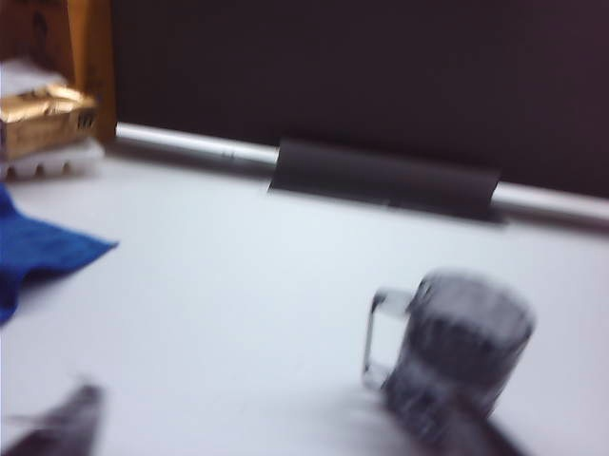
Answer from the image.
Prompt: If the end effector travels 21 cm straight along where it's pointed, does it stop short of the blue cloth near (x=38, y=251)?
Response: Yep.

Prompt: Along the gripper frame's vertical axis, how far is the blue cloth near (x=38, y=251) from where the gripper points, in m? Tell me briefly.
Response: It's 0.140 m down in the gripper's frame.

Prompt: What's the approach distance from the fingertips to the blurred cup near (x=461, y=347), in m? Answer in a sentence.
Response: The approach depth from the fingertips to the blurred cup near (x=461, y=347) is about 0.132 m.

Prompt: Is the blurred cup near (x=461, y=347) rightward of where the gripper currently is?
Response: Yep.

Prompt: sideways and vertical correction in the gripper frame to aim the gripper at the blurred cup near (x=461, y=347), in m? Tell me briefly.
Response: Shift 0.099 m to the right and 0.112 m down.

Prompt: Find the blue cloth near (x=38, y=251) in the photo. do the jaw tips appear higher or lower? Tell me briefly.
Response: In the photo, the jaw tips appear lower than the blue cloth near (x=38, y=251).

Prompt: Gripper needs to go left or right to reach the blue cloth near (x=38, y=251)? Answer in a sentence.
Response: In the photo, the blue cloth near (x=38, y=251) is found to the left of the gripper.

